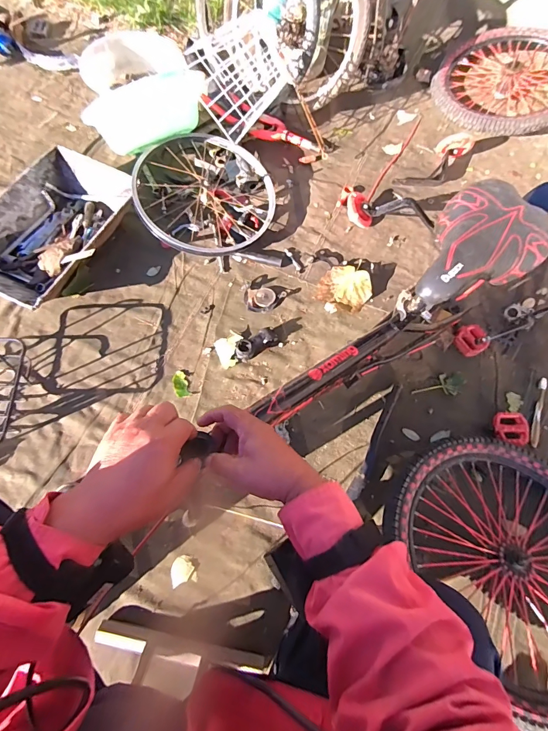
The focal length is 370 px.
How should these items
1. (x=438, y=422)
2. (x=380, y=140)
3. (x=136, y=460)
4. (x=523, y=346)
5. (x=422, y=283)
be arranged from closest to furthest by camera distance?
(x=136, y=460) → (x=422, y=283) → (x=438, y=422) → (x=523, y=346) → (x=380, y=140)

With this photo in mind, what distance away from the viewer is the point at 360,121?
1.261 m

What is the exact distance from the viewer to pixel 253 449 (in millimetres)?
410

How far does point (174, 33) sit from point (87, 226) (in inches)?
37.15

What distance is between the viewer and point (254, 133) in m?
1.181

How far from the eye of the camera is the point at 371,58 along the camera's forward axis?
1236mm

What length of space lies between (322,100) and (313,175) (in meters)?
0.257

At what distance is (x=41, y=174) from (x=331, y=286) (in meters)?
0.883

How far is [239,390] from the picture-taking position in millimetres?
925

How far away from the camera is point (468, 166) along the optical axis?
122.8 cm

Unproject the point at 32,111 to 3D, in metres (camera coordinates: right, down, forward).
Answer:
(-0.818, -0.863, 1.154)

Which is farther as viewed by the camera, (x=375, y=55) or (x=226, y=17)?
(x=375, y=55)

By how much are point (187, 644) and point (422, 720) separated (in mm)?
614

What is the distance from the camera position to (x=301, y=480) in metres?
0.380

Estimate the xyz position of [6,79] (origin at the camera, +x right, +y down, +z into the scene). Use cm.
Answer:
(-90.6, -97.0, 114.4)

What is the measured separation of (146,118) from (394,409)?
41.46 inches

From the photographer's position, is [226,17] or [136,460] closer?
[136,460]

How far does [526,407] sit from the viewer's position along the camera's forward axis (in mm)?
959

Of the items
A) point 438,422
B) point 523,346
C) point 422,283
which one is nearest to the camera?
point 422,283

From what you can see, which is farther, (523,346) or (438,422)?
(523,346)

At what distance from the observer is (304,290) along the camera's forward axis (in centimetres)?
103.4

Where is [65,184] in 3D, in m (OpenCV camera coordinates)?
(-0.623, -0.543, 1.034)

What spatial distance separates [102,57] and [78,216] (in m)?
0.557
